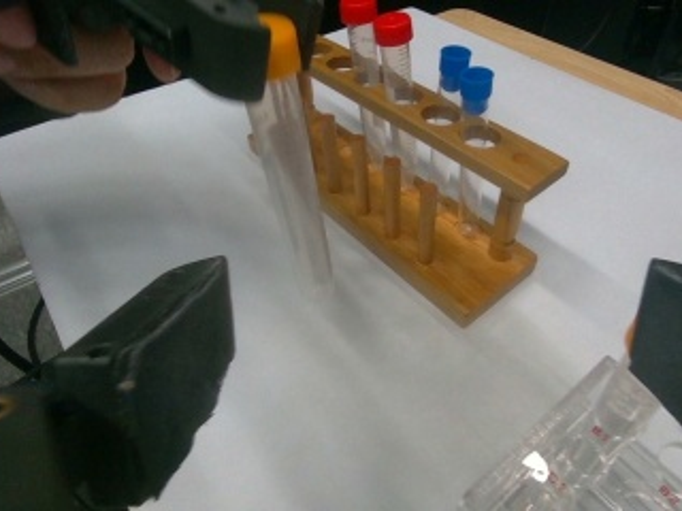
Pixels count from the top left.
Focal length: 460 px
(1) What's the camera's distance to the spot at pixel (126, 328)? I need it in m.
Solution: 0.067 m
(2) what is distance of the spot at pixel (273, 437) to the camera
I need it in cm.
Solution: 22.9 cm
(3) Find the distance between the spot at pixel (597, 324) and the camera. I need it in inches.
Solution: 10.1 in
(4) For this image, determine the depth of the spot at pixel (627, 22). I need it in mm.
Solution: 1356 mm
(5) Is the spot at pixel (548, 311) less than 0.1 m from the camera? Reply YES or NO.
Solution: NO
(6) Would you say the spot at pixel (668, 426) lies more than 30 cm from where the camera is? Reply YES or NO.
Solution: NO
